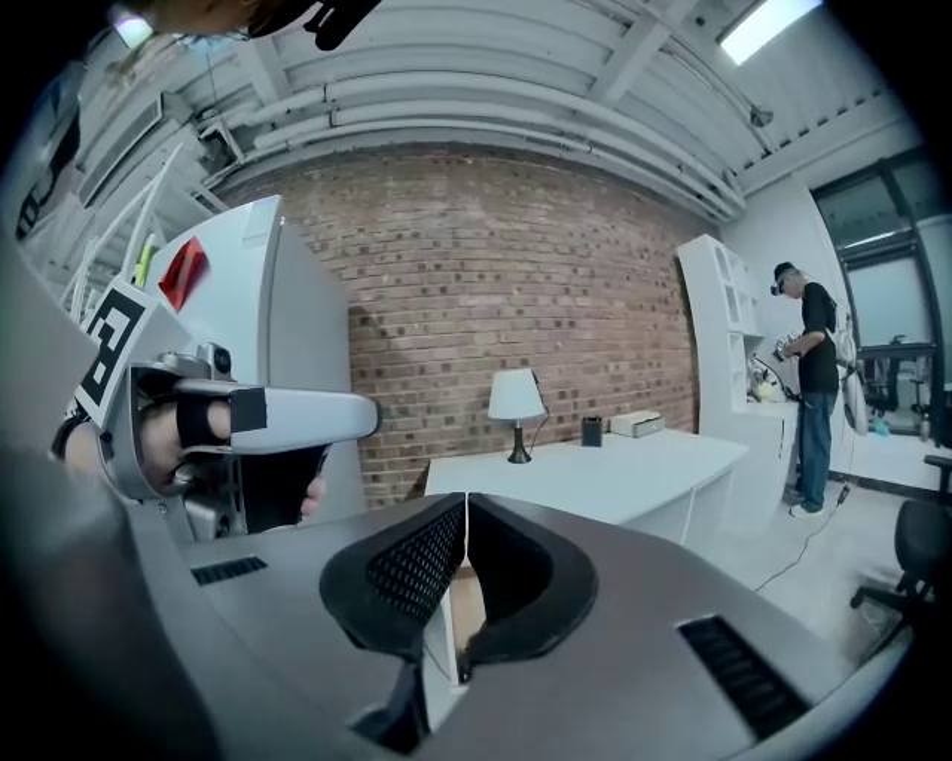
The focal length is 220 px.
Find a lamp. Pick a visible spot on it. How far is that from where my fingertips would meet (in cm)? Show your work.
Where the fingertips would meet: pixel (461, 485), depth ≈ 10.7 cm
Lamp: pixel (513, 400), depth ≈ 76.6 cm
Ahead = object depth - fingertip depth = 76.6 - 10.7 = 65.9 cm
Right of the fingertips ≈ 14.2 cm
Down from the fingertips ≈ 1.8 cm
Straight-line distance = √(ahead² + right² + down²) = √(65.9² + 14.2² + 1.8²) = 67.4 cm
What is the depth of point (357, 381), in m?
0.895
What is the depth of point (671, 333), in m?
1.171
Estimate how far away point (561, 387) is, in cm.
103.7
